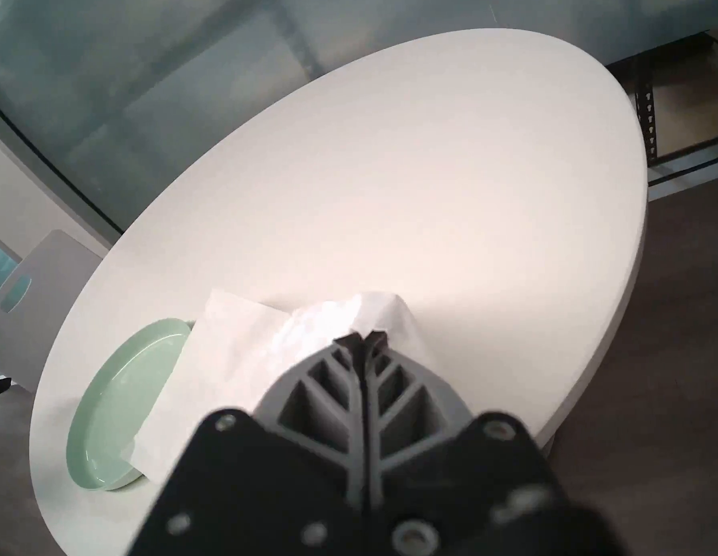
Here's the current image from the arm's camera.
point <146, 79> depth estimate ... 0.971 meters
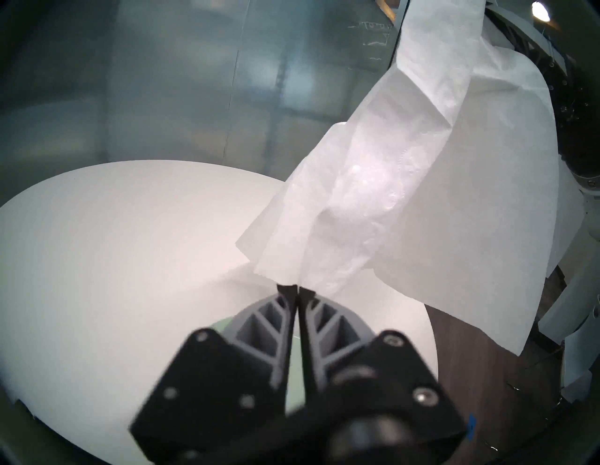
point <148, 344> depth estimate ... 0.233 meters
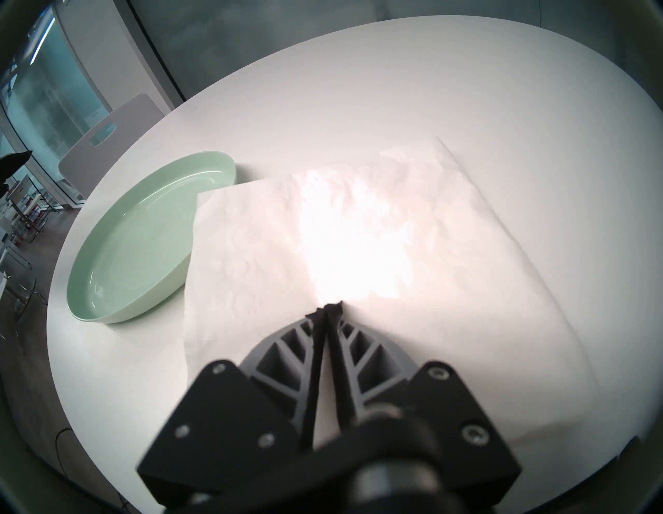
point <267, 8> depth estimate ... 0.696 meters
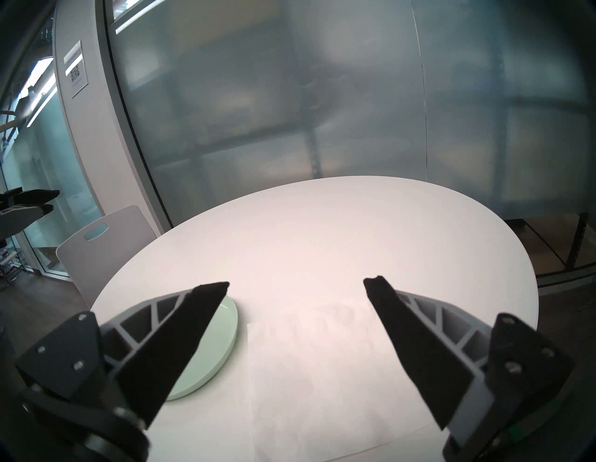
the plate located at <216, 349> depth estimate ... 0.287 meters
